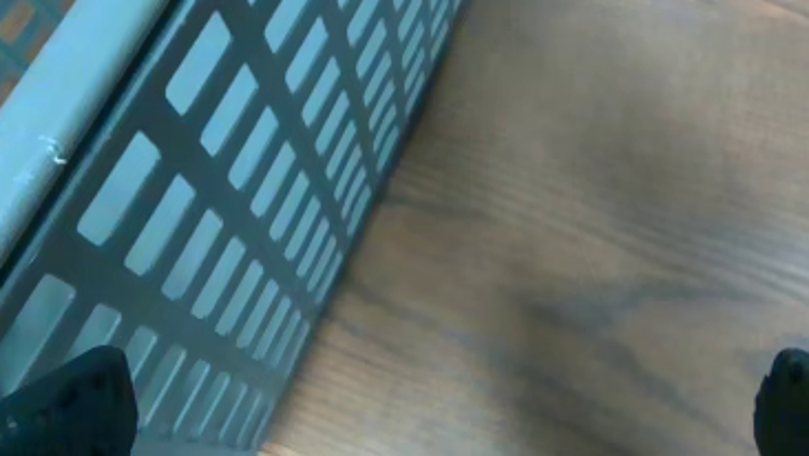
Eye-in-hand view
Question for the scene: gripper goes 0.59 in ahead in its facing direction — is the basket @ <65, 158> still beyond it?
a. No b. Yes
b.
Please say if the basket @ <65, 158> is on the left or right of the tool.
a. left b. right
a.
